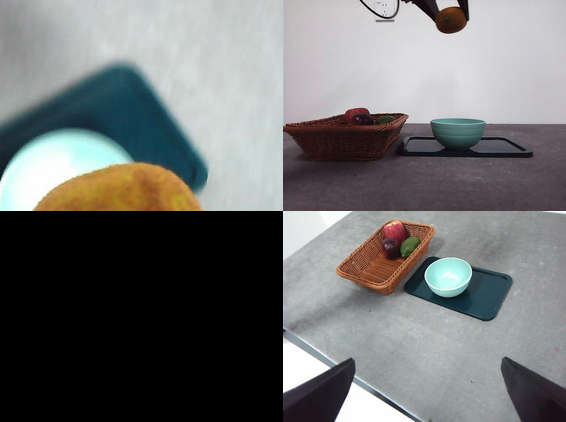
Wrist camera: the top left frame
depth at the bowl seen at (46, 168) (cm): 34.3
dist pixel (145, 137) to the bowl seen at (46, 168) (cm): 11.0
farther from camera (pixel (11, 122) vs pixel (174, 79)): pixel (174, 79)
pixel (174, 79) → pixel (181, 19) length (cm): 7.5
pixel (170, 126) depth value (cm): 41.1
